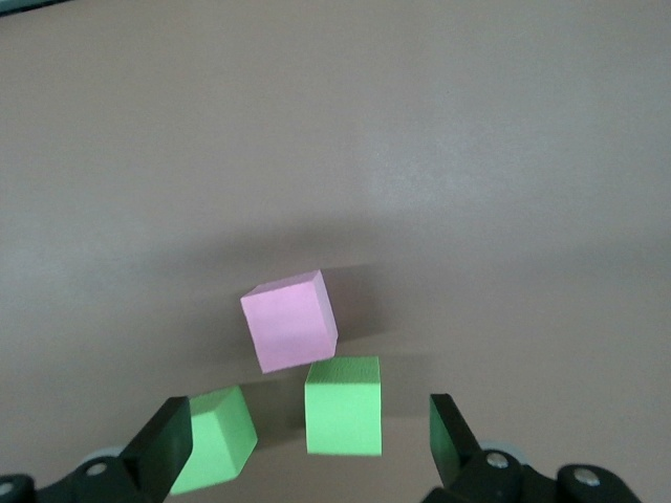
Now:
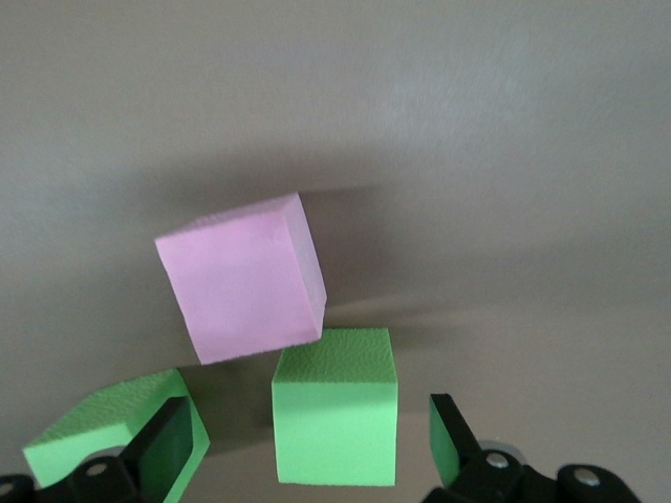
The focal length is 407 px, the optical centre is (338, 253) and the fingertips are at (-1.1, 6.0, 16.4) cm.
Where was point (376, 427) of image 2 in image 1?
[368, 413]
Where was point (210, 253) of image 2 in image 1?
[271, 305]
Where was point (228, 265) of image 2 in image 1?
[281, 313]
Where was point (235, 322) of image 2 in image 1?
[284, 346]
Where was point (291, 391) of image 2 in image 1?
[317, 390]
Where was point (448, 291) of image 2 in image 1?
[420, 332]
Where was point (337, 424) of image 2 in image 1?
[344, 412]
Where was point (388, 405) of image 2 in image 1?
[375, 398]
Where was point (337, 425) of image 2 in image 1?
[344, 413]
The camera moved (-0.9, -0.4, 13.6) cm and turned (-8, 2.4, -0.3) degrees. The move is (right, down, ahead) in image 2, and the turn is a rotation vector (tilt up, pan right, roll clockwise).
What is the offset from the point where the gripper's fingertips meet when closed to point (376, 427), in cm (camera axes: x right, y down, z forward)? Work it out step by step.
In image 1: (368, 413)
Lens distortion: small
With the camera's turn undone = (368, 413) rotated by (8, -2.4, 0.3) degrees = (349, 350)
Shift in y = 350 - 427 = -77 px
Pixels from centre = 350 - 253 = 97 px
Depth = (focal length * move down - pixels from centre * move ahead) / shift = (407 * (-0.4) - 97 * 13.6) / (-77) = (-162.8 - 1319.2) / (-77) = -1482 / (-77) = 19.2 cm
Right of the camera = (x - centre x) * depth / focal length = (376 - 338) * 19.2 / 407 = 1.8 cm
Down from the camera = (y - centre y) * depth / focal length = (427 - 253) * 19.2 / 407 = 8.2 cm
Offset = (right, down, depth) - fingertips = (1.8, 8.2, 19.2) - (-1.1, 6.0, 16.4) = (2.9, 2.2, 2.8) cm
Would closing now pinch that exact spot? no
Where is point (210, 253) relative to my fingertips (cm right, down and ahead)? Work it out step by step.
In image 1: (271, 305)
Lens distortion: small
With the camera's turn undone = (271, 305) rotated by (8, -2.4, 0.3) degrees = (254, 248)
Shift in x = 254 - 210 = 44 px
Pixels from centre = 254 - 338 = -84 px
Depth = (focal length * move right - pixels from centre * move ahead) / shift = (407 * (-0.9) - (-84) * 13.6) / 44 = (-366.3 - (-1142.4)) / 44 = 776.1 / 44 = 17.6 cm
Right of the camera = (x - centre x) * depth / focal length = (210 - 338) * 17.6 / 407 = -5.5 cm
Down from the camera = (y - centre y) * depth / focal length = (253 - 253) * 17.6 / 407 = 0.0 cm
Offset = (right, down, depth) - fingertips = (-5.5, 0.0, 17.6) - (-1.1, 6.0, 16.4) = (-4.4, -6.0, 1.2) cm
Would closing now pinch that exact spot? no
